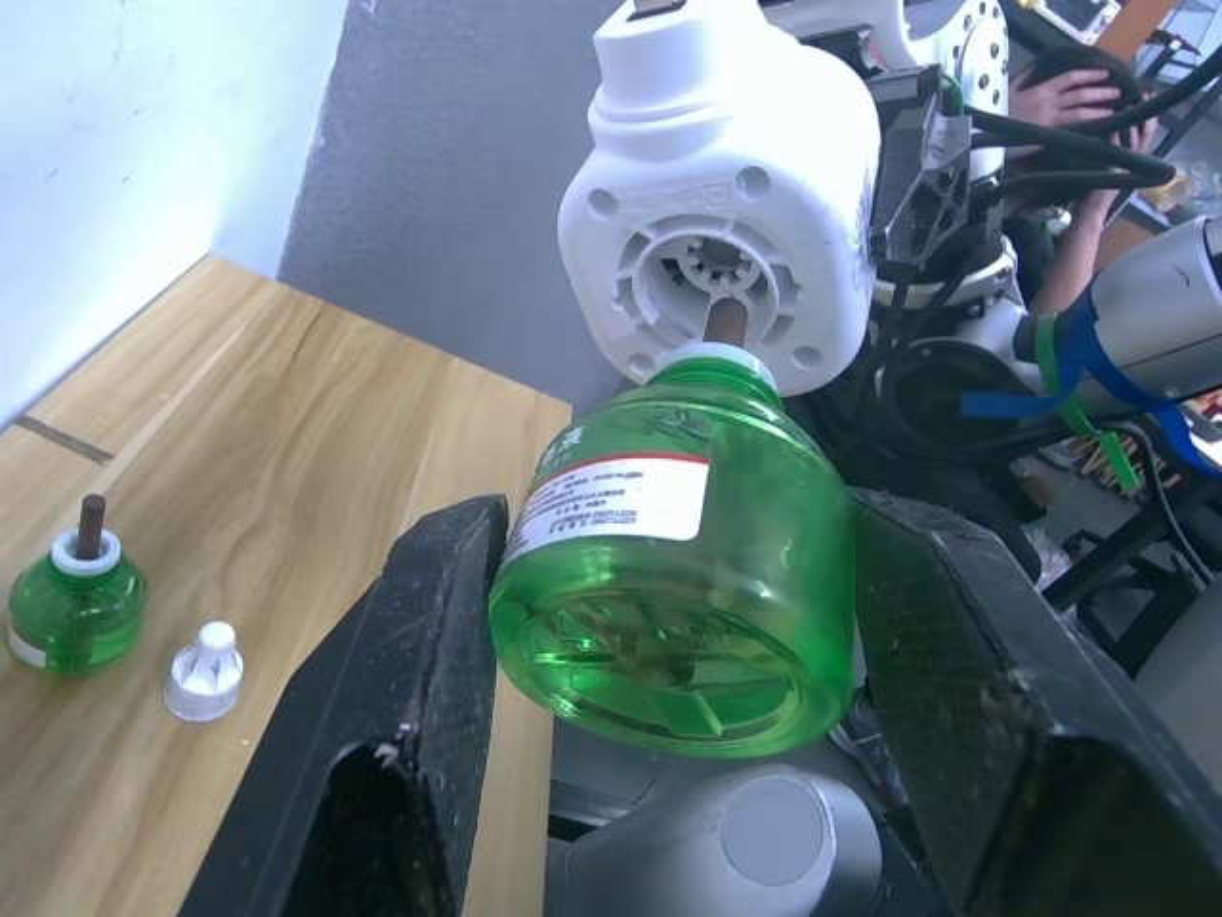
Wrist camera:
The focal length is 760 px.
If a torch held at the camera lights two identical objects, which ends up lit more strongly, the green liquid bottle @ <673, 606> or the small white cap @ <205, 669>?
The green liquid bottle
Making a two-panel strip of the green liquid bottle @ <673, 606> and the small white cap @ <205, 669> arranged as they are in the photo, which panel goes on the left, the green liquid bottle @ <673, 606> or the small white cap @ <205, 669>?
The small white cap
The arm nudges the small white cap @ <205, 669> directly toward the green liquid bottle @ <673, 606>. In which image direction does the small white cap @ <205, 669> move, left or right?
Right
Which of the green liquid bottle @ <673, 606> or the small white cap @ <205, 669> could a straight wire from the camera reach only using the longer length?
The small white cap
